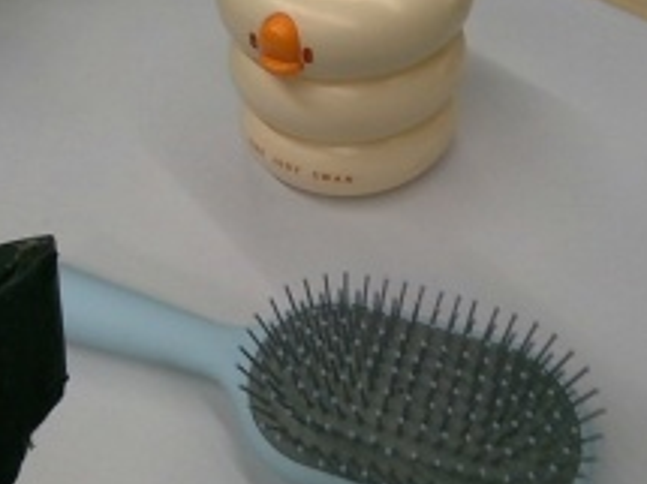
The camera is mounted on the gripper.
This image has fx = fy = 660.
1. Which is nearer to the camera, would you say: the hairbrush seen at (416, 428) or the surface at (73, 350)?
The hairbrush seen at (416, 428).
2. For this image, is the camera closer to the surface at (591, 425) or not, when compared with the surface at (73, 169)? True or false?
True.
3. What's the distance from my viewpoint to the surface at (130, 100)?
Around 351 mm.
